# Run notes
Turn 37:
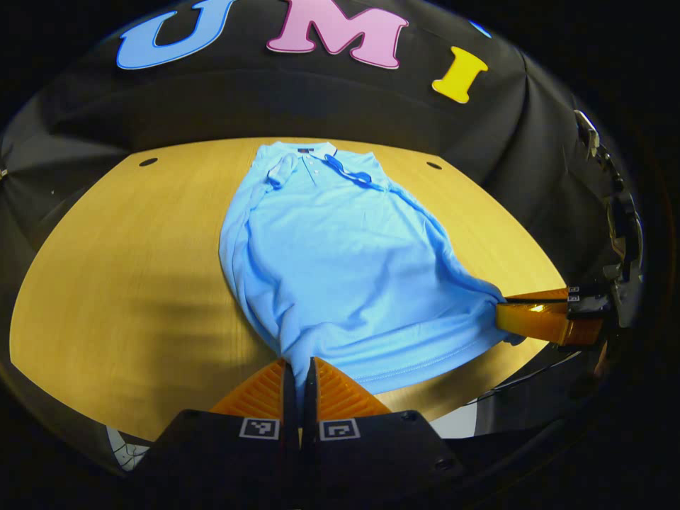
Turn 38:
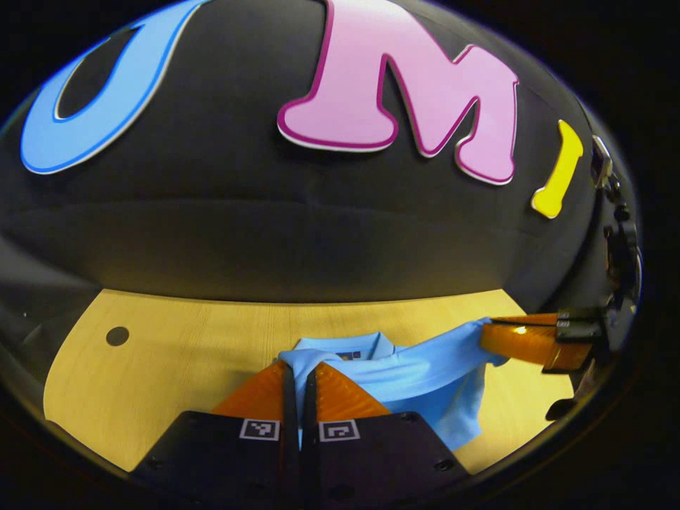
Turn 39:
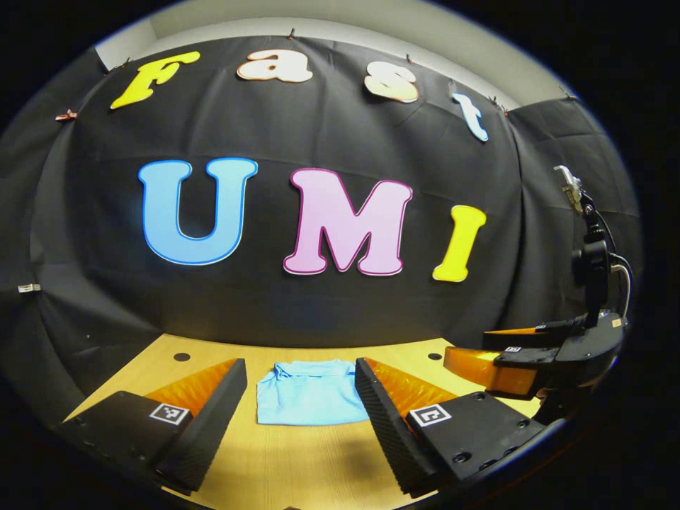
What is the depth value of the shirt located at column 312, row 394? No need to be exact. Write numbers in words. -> Four hundred fifty millimetres.
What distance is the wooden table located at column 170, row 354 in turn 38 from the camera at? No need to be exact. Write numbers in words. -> Two hundred fifty millimetres.
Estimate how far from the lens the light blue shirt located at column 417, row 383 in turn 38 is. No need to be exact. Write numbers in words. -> One hundred sixty-four millimetres.
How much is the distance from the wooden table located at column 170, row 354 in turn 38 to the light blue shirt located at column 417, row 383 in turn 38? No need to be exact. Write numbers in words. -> Three hundred fifty-two millimetres.
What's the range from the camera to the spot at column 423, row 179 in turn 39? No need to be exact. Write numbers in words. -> Six hundred thirty-three millimetres.
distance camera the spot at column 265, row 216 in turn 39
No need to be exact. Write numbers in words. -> Five hundred twenty-four millimetres.
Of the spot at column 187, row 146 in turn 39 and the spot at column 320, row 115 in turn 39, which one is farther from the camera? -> The spot at column 320, row 115 in turn 39.
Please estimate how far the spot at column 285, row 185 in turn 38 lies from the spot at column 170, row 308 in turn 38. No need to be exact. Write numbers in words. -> Three hundred fifty-seven millimetres.
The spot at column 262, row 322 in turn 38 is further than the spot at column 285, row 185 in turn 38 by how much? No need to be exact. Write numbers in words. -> One hundred fifty-four millimetres.
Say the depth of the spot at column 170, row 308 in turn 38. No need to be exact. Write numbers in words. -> Three hundred thirty-four millimetres.
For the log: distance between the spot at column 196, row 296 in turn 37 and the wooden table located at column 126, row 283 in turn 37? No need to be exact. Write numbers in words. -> Ninety-nine millimetres.
